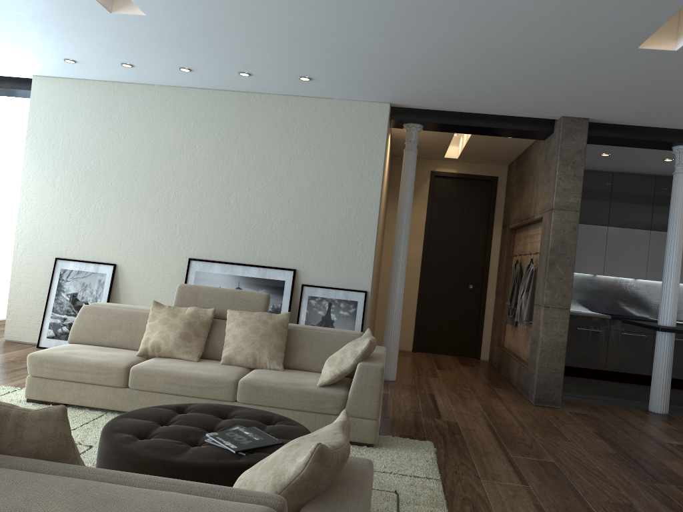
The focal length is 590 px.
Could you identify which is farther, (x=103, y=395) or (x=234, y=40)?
(x=234, y=40)

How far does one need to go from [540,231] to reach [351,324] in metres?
2.59

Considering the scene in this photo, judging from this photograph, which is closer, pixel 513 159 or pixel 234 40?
pixel 234 40

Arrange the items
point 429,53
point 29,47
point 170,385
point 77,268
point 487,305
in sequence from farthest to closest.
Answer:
point 487,305, point 77,268, point 29,47, point 429,53, point 170,385

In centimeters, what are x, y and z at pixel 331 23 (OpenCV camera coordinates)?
(-7, -171, 433)

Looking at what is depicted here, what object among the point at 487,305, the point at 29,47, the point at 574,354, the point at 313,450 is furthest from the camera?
the point at 487,305

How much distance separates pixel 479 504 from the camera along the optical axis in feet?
10.8

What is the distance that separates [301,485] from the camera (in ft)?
5.18

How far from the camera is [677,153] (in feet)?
21.2

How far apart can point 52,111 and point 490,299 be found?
6415mm

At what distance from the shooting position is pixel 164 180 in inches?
255

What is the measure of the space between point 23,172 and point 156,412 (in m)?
4.68

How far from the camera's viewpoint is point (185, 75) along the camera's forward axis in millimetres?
6050

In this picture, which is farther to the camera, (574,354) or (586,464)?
(574,354)

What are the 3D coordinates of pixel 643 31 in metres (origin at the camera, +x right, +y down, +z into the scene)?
(2.01, -1.50, 3.93)

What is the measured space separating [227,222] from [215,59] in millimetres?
1746

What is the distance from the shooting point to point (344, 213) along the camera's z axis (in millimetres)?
6292

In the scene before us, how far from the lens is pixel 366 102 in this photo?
248 inches

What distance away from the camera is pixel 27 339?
21.6 ft

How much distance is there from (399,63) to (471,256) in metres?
4.67

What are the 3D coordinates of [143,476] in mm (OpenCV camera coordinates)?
(-483, 536, 1439)

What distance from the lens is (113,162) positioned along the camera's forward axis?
6535 mm

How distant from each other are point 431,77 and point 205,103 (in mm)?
2560
